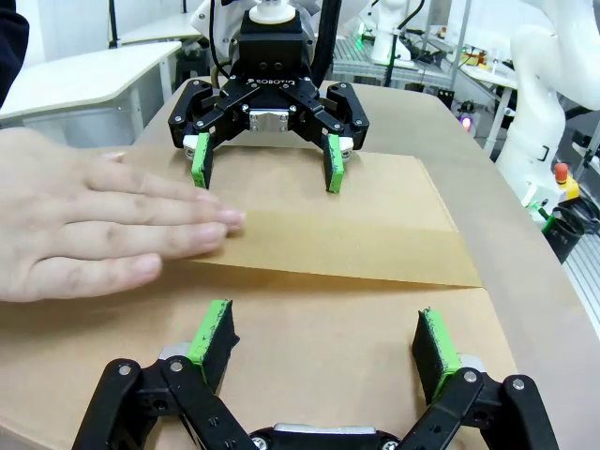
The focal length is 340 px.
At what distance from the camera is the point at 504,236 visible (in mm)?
375

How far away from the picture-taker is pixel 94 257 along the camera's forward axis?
13.5 cm

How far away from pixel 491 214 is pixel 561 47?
1.152 feet

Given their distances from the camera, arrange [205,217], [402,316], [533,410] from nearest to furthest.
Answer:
[533,410] < [402,316] < [205,217]

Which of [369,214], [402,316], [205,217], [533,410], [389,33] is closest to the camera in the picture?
[533,410]

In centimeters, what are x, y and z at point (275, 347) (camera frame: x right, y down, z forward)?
(-1.1, 5.0, 14.0)

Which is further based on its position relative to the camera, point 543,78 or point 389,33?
point 389,33

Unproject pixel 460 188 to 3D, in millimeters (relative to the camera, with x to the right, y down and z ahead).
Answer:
(228, -59, 444)

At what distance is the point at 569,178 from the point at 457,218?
1.757ft

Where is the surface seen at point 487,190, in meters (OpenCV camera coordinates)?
(0.275, -0.058, 0.447)

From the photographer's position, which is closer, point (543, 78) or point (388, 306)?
point (388, 306)

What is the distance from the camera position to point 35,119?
83.6cm

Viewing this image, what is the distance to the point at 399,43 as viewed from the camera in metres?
1.42

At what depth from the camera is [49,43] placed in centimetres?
112.8

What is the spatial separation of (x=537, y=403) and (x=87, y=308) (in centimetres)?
19.3

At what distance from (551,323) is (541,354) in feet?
0.15

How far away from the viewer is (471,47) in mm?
1454

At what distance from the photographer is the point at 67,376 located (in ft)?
0.38

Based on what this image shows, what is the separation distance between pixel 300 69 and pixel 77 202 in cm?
19.9

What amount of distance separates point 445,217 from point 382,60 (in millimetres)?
1515

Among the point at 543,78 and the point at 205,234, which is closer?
the point at 205,234

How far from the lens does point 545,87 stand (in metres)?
0.47

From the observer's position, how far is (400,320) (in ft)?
0.50
